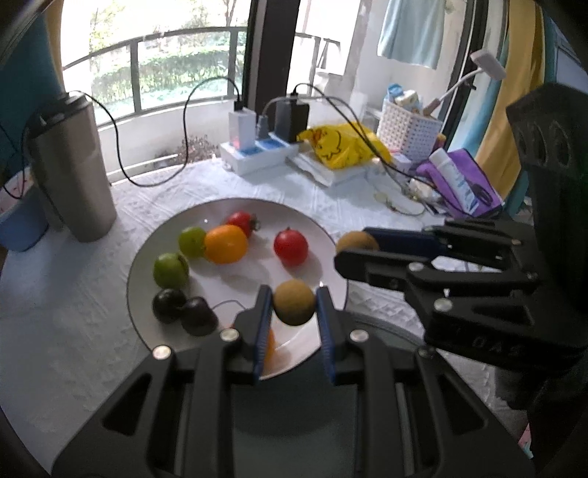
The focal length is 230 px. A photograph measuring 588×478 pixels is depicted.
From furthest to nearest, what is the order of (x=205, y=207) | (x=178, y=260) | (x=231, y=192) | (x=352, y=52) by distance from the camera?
1. (x=352, y=52)
2. (x=231, y=192)
3. (x=205, y=207)
4. (x=178, y=260)

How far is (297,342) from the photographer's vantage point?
145 mm

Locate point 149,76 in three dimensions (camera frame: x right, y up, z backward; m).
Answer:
(-1.037, 1.172, -1.075)

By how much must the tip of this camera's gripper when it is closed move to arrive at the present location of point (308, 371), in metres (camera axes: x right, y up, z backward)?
(0.012, -0.062, -0.013)

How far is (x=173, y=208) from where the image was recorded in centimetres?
24.7

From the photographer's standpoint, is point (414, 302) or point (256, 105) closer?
point (414, 302)

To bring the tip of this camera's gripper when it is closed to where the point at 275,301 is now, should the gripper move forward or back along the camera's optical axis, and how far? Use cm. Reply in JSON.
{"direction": "back", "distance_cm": 1.9}

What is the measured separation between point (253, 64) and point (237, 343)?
431 mm

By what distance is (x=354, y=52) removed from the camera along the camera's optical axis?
4.772 ft

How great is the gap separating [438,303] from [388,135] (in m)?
0.402

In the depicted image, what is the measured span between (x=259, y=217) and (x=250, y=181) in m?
0.098

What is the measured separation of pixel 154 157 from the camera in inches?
56.18

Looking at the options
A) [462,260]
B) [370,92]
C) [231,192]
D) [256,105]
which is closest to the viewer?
[462,260]

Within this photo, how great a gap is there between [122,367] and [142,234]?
0.480 feet

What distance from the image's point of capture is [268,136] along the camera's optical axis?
34.6 centimetres

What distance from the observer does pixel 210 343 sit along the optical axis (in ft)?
0.236

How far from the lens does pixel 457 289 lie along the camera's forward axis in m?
0.071

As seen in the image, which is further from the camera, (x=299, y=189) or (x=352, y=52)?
(x=352, y=52)

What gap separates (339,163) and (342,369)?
27.4 cm

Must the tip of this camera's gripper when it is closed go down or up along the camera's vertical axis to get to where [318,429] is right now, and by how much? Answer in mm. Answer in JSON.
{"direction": "down", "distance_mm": 96}

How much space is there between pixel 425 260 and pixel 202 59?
1909 millimetres

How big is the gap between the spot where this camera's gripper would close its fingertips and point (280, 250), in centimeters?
6.5

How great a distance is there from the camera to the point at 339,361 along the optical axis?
70mm

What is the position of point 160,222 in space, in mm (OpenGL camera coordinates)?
(-152, 18, -229)

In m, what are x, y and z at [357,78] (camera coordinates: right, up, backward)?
(0.621, 1.523, -1.703)

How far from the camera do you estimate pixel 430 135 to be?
340mm

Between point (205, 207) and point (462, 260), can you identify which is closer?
point (462, 260)
